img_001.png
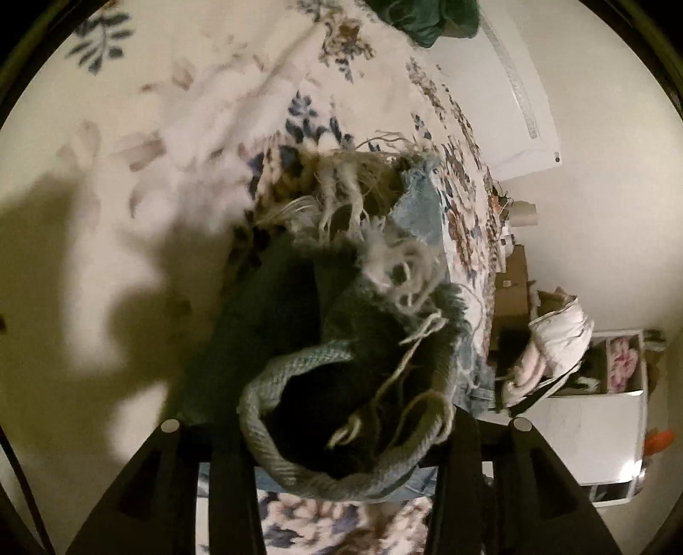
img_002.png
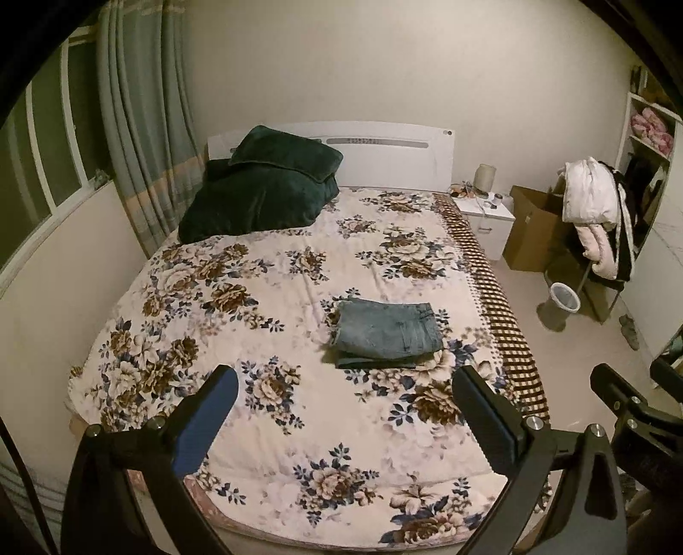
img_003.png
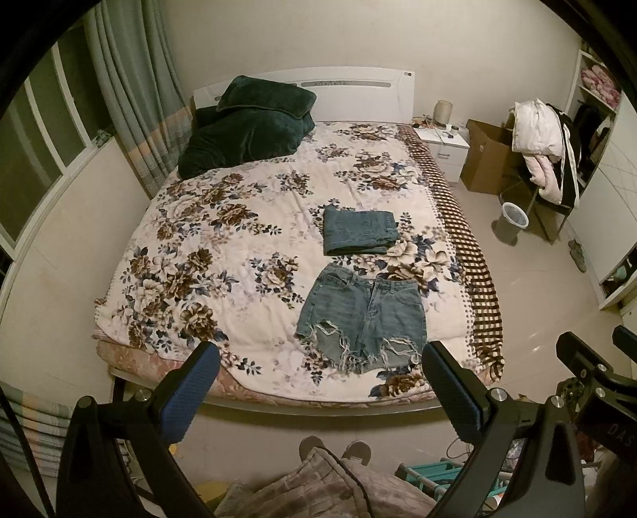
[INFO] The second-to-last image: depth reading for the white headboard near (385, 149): 1592 millimetres
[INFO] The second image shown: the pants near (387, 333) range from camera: 761 millimetres
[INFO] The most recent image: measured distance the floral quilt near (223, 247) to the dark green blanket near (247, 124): 886 millimetres
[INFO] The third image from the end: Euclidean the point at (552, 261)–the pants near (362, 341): 2120 millimetres
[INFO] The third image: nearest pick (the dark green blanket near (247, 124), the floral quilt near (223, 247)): the floral quilt
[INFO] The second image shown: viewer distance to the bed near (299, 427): 624 millimetres
